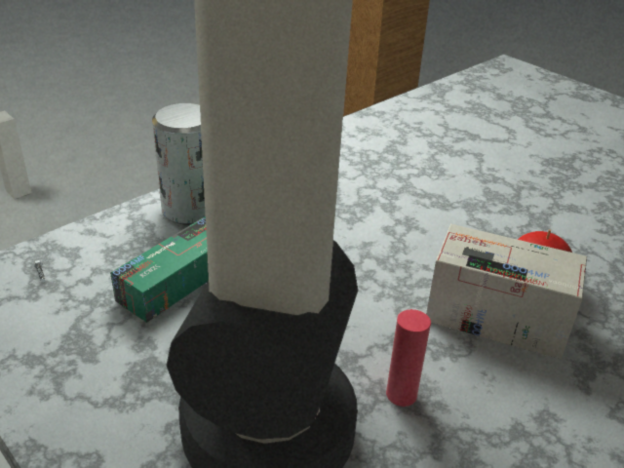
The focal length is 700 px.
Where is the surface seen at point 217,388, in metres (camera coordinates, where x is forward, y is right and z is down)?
(0.461, -0.062, 0.102)

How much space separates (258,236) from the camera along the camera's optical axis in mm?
402

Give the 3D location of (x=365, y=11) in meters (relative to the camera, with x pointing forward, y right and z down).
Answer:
(1.839, 0.139, -0.585)

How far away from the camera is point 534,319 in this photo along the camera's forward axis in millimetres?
626

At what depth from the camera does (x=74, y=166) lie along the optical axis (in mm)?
2106

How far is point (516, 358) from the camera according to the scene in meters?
0.639

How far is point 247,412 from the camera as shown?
1.533 feet

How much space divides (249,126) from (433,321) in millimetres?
370

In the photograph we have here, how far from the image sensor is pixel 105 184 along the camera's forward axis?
6.655 ft

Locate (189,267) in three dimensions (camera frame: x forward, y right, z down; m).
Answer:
(0.675, -0.118, 0.033)

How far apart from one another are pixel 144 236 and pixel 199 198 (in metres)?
0.073

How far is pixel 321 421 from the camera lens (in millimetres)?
528

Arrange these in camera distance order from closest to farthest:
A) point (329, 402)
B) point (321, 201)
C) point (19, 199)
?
1. point (321, 201)
2. point (329, 402)
3. point (19, 199)

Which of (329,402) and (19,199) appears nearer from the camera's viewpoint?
(329,402)

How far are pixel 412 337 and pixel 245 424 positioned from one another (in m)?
0.148

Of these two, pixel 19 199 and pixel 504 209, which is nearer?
pixel 504 209

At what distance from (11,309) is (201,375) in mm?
299

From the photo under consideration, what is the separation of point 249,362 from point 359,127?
0.615 metres

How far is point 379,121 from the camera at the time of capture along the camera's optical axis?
101.4 centimetres

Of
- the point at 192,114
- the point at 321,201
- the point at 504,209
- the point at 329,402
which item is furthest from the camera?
the point at 504,209

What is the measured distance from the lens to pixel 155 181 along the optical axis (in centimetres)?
205.2

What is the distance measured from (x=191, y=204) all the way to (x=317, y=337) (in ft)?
1.190

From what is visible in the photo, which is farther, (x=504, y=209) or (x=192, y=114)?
(x=504, y=209)
